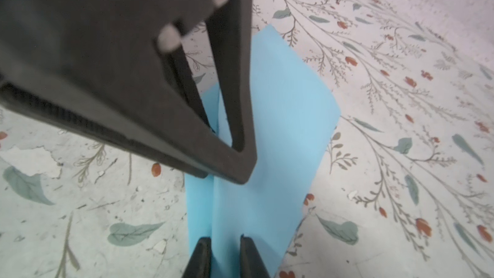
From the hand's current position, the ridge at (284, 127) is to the right.
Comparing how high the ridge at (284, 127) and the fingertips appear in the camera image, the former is higher.
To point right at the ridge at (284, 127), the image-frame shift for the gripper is up.
